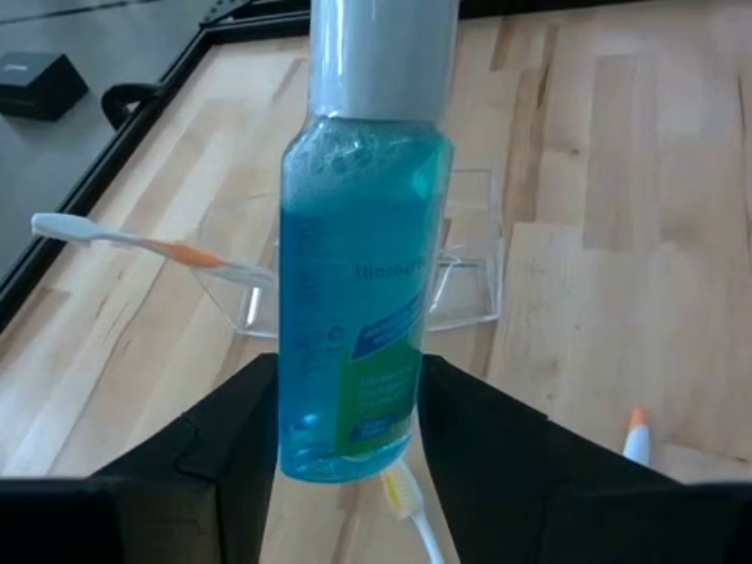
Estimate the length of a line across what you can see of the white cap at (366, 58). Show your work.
Real span ≈ 2.1 cm
Opposite edges: (310, 57), (450, 61)
Span in the image = √((450 - 310)² + (61 - 57)²) = 140 px
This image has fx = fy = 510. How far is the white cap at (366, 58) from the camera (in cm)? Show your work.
Distance = focal length × real span / span in the image = 510 × 2.1 / 140 = 7.7 cm
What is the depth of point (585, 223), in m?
0.34
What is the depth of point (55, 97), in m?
2.60
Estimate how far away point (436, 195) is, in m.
0.08
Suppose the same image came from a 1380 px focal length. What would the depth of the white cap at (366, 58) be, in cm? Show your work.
Distance = focal length × real span / span in the image = 1380 × 2.1 / 140 = 20.7 cm
